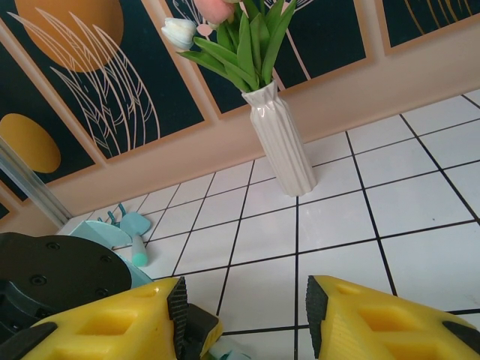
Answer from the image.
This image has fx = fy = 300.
1. What width must the gripper clear to close on the vase?
1. 55 millimetres 2. 26 millimetres 3. 18 millimetres 4. 38 millimetres
1
